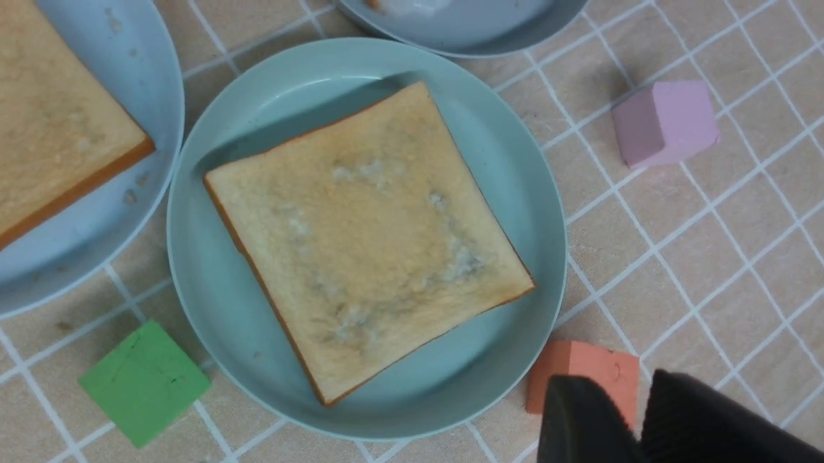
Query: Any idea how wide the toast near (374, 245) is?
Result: About 11.4 centimetres.
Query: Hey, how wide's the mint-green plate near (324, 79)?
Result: About 18.6 centimetres.
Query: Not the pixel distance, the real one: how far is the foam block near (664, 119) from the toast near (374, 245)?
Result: About 16.5 centimetres.
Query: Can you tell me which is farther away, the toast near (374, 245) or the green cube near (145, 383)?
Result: The toast.
